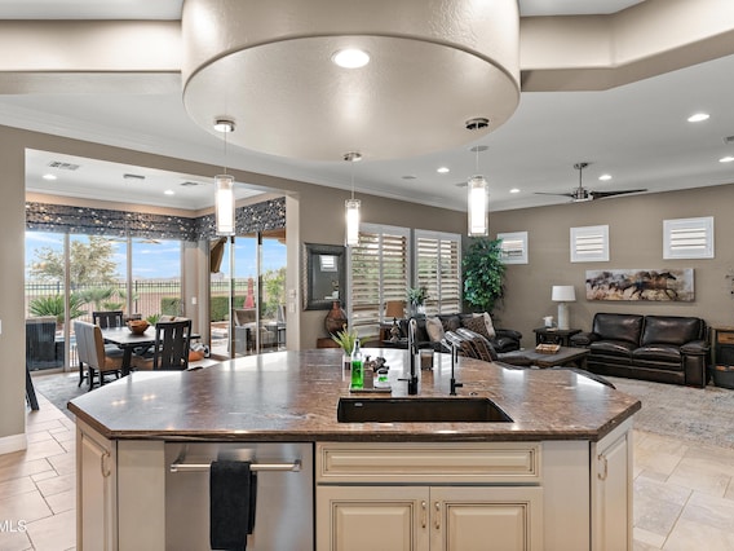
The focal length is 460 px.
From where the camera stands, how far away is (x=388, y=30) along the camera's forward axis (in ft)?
5.06

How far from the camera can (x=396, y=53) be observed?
5.44ft

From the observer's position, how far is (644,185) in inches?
283

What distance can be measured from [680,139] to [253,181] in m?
4.67

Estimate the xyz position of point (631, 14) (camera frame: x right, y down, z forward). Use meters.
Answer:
(1.33, -1.31, 2.35)

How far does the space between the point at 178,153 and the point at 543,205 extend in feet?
20.7

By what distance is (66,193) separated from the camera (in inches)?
274

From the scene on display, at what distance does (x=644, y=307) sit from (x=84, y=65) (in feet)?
25.6

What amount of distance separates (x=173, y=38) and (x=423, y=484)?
2.52 meters

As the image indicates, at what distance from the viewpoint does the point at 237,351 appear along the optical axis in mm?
7844

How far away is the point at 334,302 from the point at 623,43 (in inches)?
181

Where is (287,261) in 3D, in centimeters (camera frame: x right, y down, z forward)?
(-106, -18, 604)

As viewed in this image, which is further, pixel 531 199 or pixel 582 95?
pixel 531 199

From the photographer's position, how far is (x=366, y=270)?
22.9 ft

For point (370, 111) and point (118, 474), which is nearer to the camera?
point (118, 474)

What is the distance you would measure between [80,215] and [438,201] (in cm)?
599

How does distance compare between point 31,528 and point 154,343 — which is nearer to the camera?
point 31,528

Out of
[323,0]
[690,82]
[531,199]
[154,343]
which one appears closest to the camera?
[323,0]

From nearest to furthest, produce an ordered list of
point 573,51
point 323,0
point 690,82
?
point 323,0 → point 573,51 → point 690,82

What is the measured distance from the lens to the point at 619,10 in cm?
238

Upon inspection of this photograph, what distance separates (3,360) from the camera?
3.68 meters

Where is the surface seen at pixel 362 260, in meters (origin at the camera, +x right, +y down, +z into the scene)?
(-0.07, -0.22, 6.92)

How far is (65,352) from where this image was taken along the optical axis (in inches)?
281
